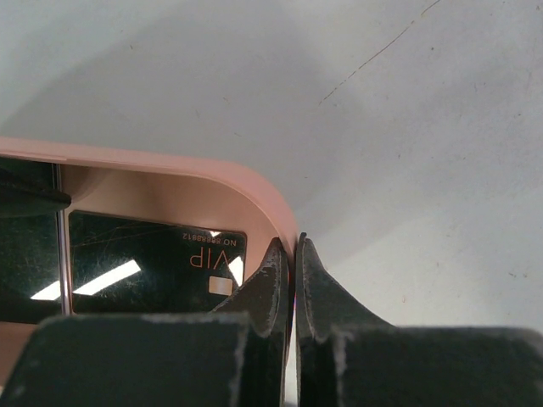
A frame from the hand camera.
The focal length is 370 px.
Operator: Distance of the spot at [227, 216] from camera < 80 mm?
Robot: no
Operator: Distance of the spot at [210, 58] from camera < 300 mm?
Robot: yes
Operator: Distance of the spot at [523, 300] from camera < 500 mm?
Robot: yes
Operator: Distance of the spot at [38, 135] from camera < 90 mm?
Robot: no
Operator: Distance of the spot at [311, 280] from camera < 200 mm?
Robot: yes
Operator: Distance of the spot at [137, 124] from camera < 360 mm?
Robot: yes
